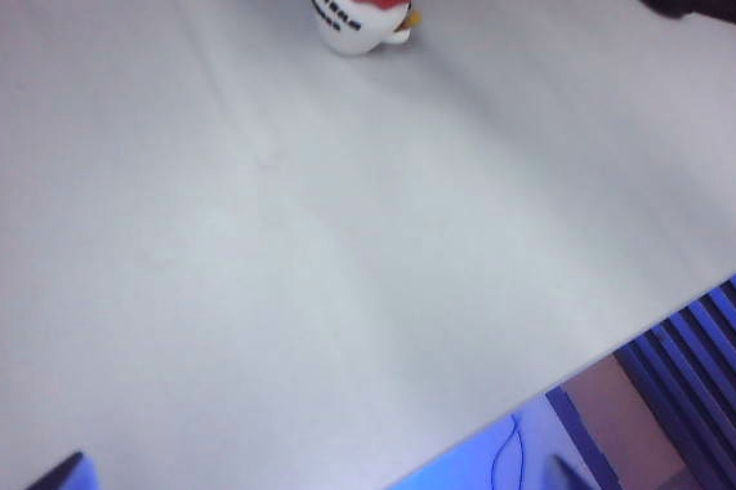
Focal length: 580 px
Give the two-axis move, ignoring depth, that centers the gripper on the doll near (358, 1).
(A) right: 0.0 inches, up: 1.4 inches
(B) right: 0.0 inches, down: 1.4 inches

A

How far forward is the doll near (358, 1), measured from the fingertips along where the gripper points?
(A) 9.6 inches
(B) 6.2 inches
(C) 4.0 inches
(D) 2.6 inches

A

